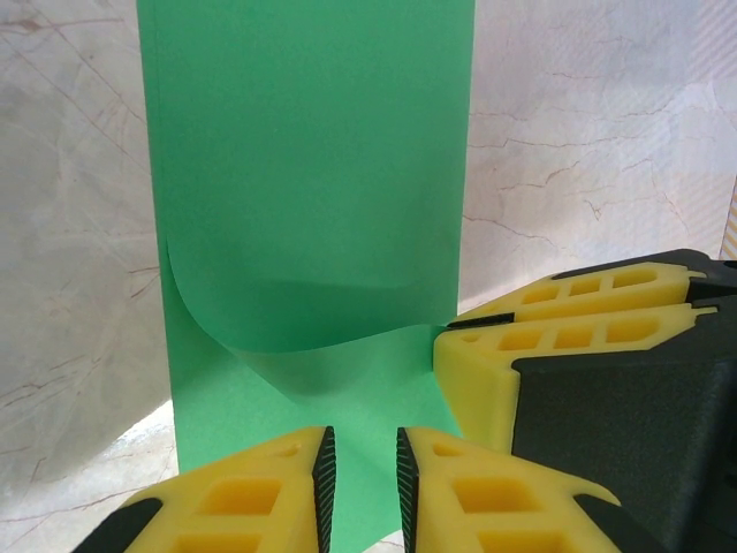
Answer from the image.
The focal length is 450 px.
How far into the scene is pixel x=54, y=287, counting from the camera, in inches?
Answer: 3.3 in.
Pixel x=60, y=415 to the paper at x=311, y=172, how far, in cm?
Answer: 7.5 cm.
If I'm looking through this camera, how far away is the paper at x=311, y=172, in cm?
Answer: 11.3 cm.
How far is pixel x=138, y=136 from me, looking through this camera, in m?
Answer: 0.086 m.
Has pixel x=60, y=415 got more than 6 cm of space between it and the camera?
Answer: Yes.
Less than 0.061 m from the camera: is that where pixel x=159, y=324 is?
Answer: No.
